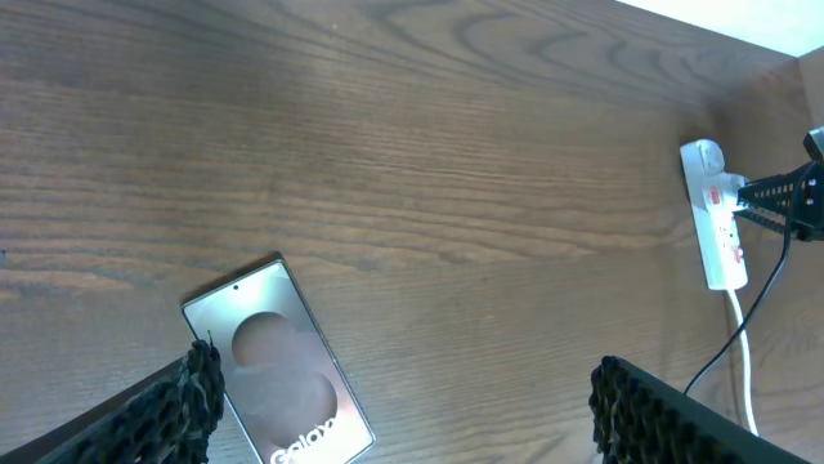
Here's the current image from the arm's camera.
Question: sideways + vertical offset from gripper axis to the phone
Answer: 9.2 centimeters to the left; 17.4 centimeters down.

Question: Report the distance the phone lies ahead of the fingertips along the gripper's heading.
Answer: 15.1 centimeters.

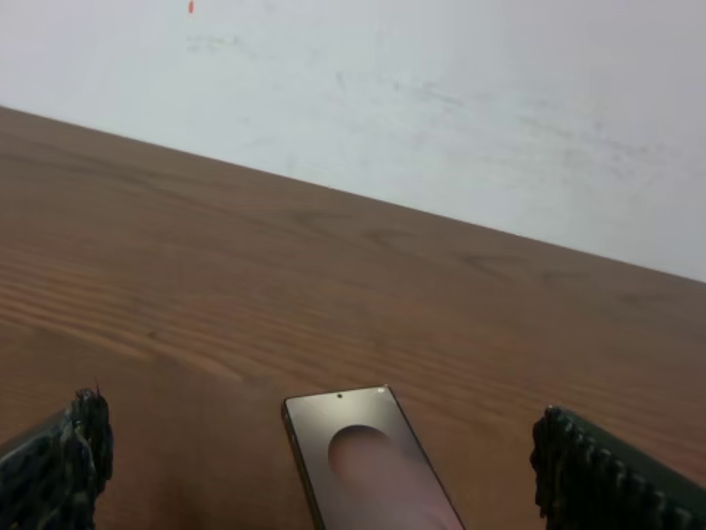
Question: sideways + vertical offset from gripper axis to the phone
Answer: 2.3 centimeters to the right; 15.4 centimeters down.

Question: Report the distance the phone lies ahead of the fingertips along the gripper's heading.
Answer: 11.4 centimeters.

